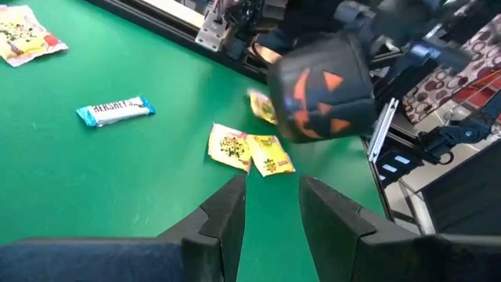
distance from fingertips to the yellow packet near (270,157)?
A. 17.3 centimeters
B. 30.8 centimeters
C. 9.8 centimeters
B. 30.8 centimeters
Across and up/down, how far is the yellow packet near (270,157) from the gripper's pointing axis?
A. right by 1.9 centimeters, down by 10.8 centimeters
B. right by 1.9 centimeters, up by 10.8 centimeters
A. right by 1.9 centimeters, down by 10.8 centimeters
